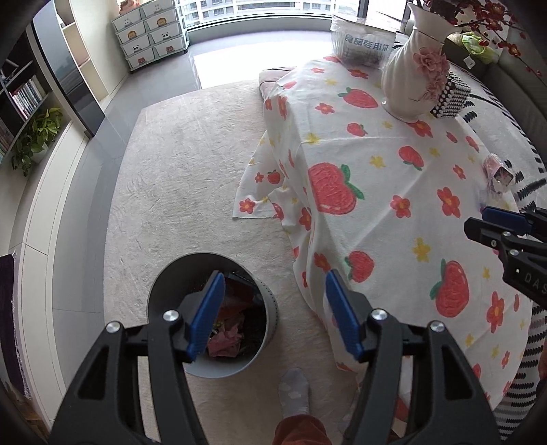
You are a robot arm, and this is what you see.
Compute the depth of the point at (185, 95) in camera coordinates. Roughly is fine. Tell me briefly.
Answer:
It's roughly 1.04 meters from the lens.
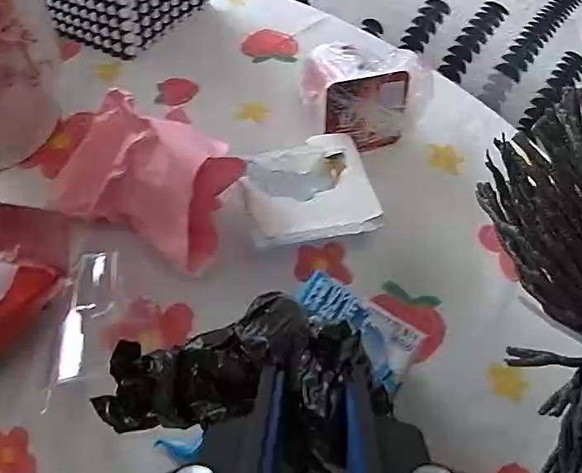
Compute the depth of the point at (76, 167) in camera coordinates. Roughly is fine. Tell me briefly.
Answer:
It's roughly 0.29 meters from the lens.
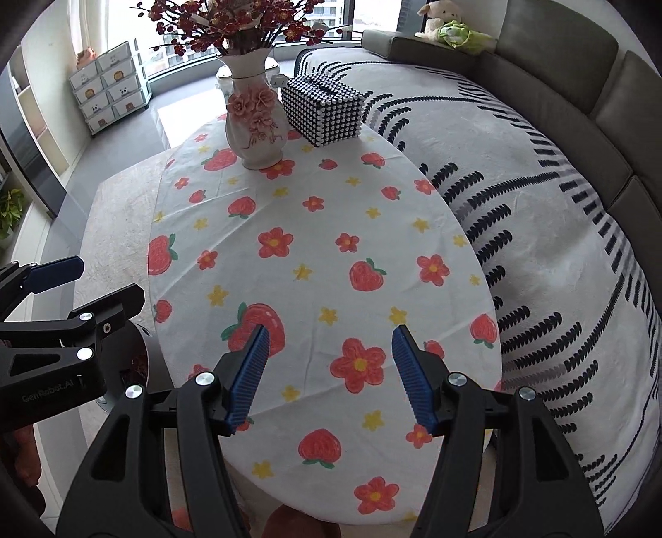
Compute the depth of the point at (416, 107) in camera coordinates. Roughly is fine. Tell me briefly.
Answer:
It's roughly 0.58 meters from the lens.
